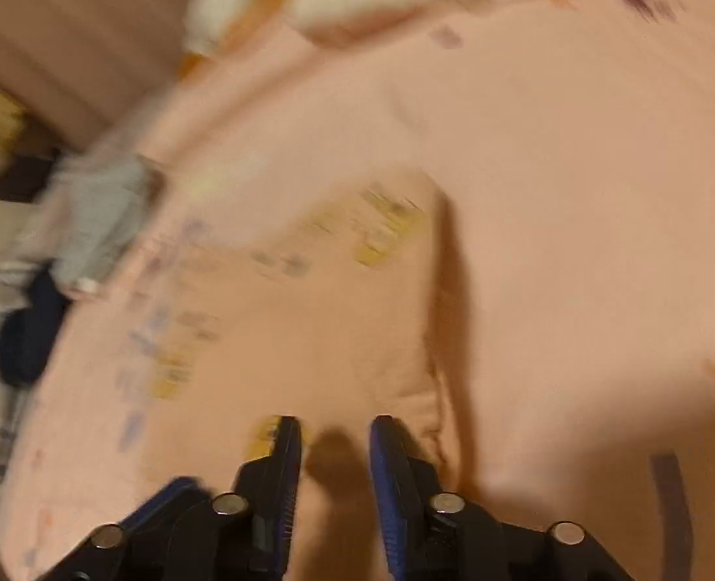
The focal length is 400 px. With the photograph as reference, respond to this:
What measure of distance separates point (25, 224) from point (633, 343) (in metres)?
1.497

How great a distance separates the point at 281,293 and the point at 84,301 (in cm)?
65.0

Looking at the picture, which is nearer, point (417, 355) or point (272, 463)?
point (272, 463)

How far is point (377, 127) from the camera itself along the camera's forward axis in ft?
0.950

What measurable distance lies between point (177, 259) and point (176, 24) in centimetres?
115.9

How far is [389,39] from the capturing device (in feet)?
1.260

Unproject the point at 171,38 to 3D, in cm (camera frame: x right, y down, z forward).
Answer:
(-61.6, -89.0, 108.3)

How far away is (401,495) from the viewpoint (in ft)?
0.255

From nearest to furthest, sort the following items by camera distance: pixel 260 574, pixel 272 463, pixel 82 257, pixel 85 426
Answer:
pixel 260 574 → pixel 272 463 → pixel 85 426 → pixel 82 257

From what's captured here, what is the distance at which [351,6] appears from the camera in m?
0.361

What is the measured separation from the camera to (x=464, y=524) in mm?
67

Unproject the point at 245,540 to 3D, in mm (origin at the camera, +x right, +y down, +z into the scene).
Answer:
(-22, 49, 66)

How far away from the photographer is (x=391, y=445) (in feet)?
0.317

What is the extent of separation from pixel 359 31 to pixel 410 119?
8.68 inches

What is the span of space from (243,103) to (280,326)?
18.24 inches

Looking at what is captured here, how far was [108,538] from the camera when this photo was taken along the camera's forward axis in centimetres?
5.5

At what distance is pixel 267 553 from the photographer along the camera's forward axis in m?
0.063

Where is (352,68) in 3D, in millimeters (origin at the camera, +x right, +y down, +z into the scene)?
(-2, -248, 400)

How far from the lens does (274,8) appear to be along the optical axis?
493 millimetres

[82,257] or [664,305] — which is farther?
[82,257]

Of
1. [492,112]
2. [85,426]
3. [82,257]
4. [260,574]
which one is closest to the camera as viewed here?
[260,574]

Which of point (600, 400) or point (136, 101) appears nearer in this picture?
point (600, 400)

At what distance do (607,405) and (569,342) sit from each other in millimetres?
27
